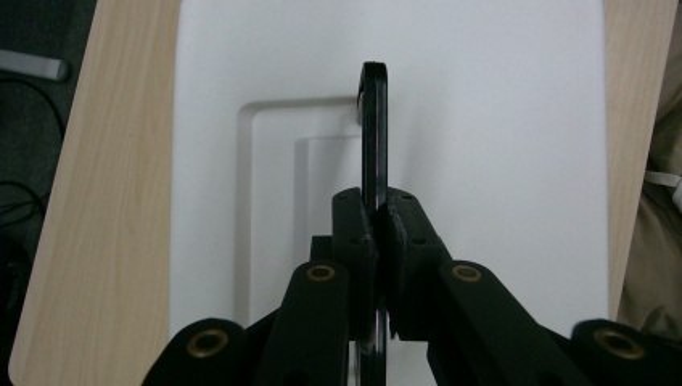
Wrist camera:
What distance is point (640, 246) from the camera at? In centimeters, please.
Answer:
37.8 cm from the camera.
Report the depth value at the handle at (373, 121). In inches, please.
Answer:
Roughly 4.1 in from the viewpoint.
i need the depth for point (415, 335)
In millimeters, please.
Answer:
83 mm or so.
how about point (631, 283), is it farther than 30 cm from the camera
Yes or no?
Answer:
yes
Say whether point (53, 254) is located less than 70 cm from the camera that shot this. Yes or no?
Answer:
yes
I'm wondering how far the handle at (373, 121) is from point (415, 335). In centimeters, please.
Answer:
Just about 6.0 cm.
